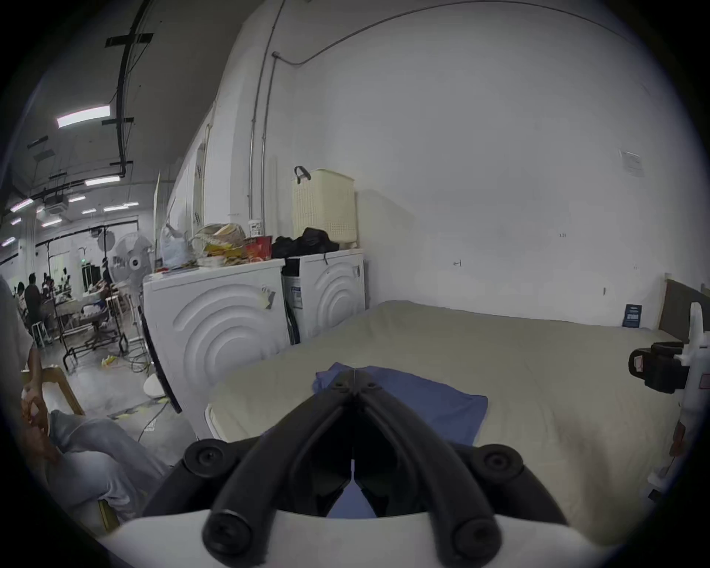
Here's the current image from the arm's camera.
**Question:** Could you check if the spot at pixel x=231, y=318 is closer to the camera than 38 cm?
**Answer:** no

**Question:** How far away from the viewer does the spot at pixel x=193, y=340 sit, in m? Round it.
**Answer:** approximately 0.55 m

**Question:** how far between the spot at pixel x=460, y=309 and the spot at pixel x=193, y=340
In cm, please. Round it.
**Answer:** approximately 135 cm

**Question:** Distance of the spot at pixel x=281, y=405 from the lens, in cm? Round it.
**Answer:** approximately 46 cm

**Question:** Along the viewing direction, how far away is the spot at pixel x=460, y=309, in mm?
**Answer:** approximately 1188 mm

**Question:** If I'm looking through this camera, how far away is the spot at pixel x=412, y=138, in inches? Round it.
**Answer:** approximately 44 in

